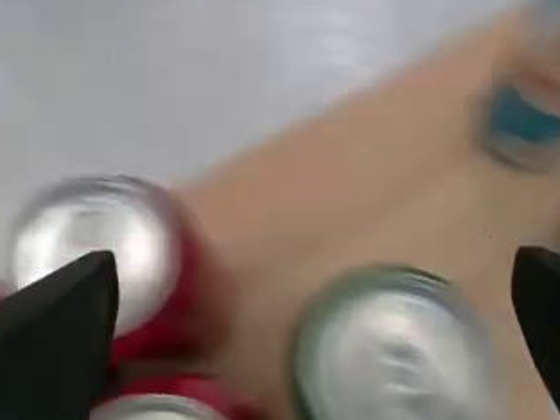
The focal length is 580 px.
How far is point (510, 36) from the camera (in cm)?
33.2
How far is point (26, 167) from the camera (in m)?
0.386
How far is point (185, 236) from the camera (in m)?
0.196
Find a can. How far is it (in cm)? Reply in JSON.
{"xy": [392, 370], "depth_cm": 17.1}
